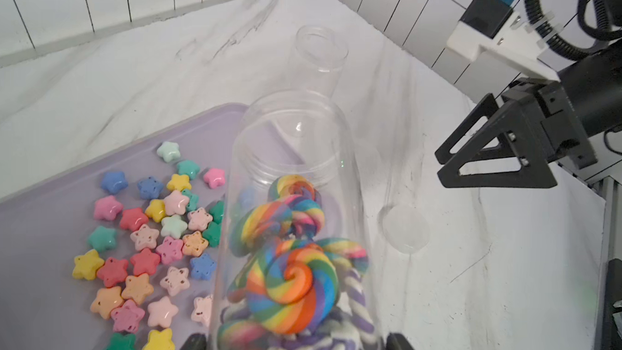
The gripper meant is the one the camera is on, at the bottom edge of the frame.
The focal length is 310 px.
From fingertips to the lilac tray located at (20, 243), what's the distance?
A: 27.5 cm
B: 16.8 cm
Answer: A: 27.5 cm
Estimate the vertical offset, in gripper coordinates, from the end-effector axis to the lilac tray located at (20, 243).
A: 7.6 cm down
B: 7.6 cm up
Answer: A: 7.6 cm down
